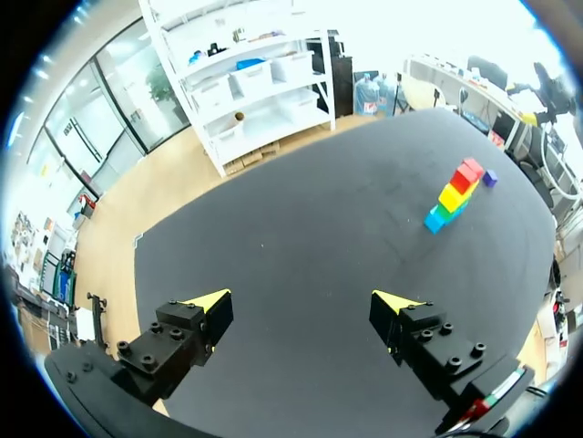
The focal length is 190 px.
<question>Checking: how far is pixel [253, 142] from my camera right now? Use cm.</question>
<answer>It's roughly 145.7 centimetres from the lens.</answer>
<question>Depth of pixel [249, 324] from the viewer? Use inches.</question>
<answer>9.6 inches.</answer>
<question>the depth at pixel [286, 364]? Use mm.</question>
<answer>I'd say 207 millimetres.</answer>
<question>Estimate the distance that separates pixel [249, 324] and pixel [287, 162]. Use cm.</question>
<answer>Roughly 32.8 centimetres in a straight line.</answer>
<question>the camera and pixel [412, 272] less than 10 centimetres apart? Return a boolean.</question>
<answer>false</answer>
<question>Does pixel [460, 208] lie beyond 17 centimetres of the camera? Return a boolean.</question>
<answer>true</answer>
